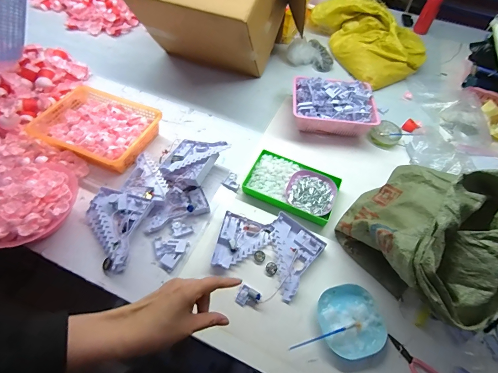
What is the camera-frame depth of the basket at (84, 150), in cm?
87.7
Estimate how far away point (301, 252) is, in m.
0.677
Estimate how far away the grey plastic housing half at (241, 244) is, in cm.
69.5
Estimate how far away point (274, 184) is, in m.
0.794
